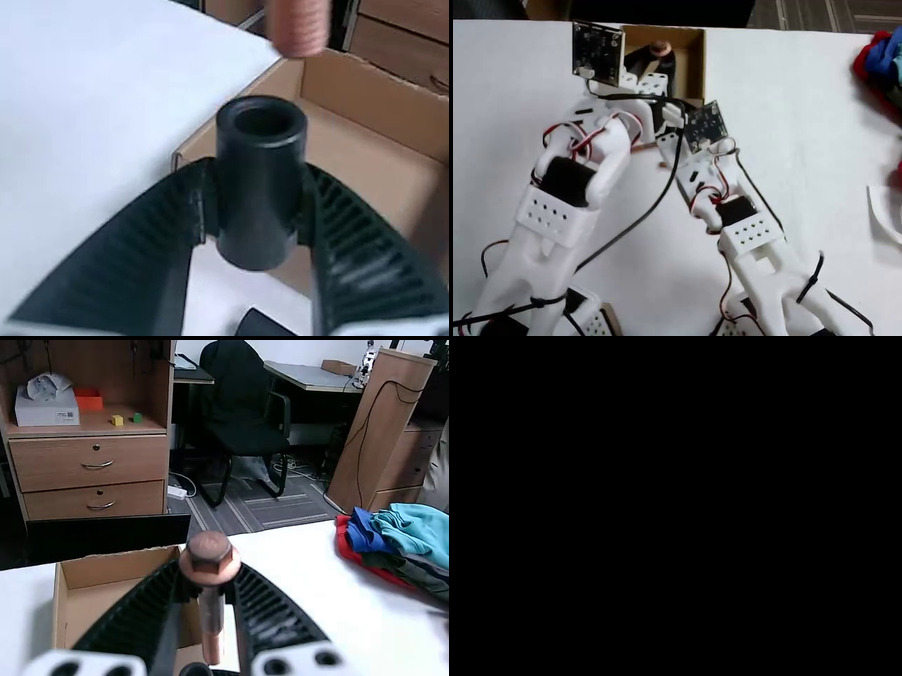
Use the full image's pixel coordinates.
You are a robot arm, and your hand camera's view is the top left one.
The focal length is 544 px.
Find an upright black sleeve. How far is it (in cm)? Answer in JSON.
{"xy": [261, 167], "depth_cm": 11.5}
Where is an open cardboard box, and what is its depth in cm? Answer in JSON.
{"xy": [409, 157], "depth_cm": 38.4}
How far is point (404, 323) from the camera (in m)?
0.081
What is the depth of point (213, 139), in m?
0.332
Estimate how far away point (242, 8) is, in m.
1.428
